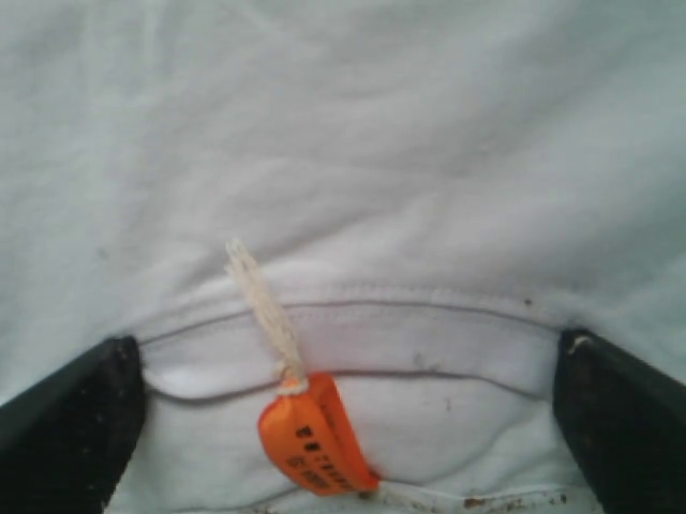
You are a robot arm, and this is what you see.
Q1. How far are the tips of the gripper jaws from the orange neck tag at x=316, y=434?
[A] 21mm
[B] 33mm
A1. A

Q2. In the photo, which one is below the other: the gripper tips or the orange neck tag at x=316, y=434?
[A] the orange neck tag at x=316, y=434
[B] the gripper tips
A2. A

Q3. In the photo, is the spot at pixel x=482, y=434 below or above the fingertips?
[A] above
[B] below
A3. B

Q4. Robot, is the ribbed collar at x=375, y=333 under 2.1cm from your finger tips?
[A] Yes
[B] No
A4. A

